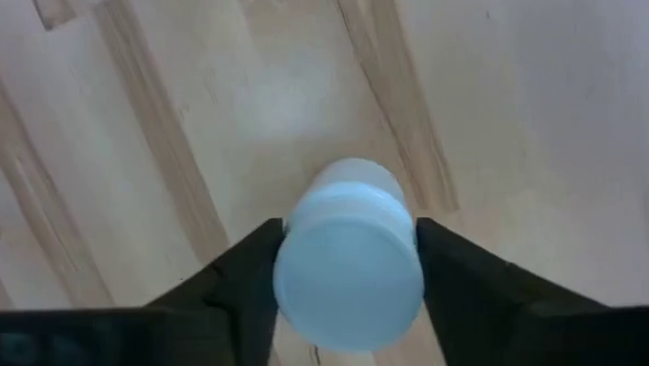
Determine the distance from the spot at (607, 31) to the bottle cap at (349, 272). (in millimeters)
126mm

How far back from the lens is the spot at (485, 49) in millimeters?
132mm

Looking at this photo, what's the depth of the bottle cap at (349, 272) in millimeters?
86mm

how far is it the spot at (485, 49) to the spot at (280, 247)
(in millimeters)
106mm

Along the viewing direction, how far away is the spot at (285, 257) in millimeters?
86mm

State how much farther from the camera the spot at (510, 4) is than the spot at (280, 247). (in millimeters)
40mm

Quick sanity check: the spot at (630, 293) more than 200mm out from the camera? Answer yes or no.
No

